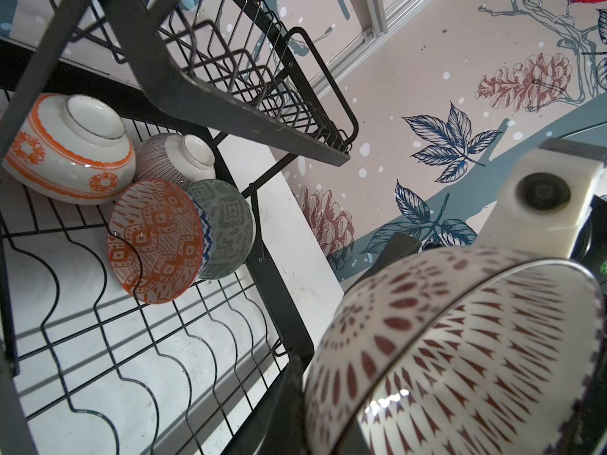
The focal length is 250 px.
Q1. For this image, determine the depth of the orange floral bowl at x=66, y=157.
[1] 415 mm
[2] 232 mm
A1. 2

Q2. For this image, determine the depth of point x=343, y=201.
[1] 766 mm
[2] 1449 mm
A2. 1

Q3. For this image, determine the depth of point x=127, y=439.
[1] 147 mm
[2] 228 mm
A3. 2

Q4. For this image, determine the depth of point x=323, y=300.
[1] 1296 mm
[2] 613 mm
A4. 2

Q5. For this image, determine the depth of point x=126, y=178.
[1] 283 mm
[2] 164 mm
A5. 1

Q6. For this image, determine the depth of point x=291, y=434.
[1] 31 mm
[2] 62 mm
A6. 2

